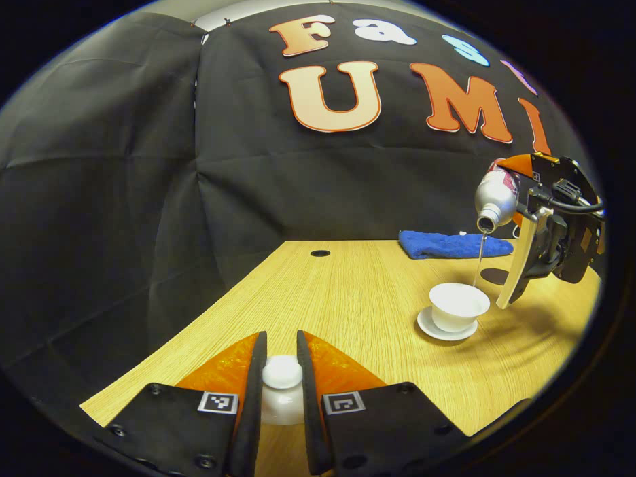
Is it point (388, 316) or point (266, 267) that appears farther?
point (266, 267)

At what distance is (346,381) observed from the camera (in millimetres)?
77

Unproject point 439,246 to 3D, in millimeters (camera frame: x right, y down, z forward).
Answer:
(333, 22, 524)

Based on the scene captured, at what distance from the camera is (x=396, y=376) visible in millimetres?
177

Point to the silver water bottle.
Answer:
[495,198]

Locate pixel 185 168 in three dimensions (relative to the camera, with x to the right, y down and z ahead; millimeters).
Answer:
(-384, -245, 533)

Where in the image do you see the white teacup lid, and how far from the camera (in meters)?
[282,390], 0.078 meters

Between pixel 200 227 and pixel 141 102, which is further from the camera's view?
pixel 200 227

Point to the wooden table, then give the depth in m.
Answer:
(358,294), 0.382 m

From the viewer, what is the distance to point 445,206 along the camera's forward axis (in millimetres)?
634

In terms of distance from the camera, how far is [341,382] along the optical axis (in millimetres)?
77

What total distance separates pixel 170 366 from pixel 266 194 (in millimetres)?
605

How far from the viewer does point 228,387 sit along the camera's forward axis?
0.211 feet

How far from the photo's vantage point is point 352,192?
0.659 meters

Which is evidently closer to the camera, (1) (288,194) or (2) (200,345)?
(2) (200,345)

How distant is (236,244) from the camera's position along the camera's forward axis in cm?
70.6

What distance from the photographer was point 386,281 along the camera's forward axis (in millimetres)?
426

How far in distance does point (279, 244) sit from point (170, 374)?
0.606 meters

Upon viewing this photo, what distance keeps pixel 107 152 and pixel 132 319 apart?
443mm

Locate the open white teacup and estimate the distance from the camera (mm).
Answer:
(459, 305), 210 mm

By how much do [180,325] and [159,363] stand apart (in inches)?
15.97

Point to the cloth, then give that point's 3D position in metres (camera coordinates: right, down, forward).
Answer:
[453, 245], at (0.386, 0.018, 0.529)
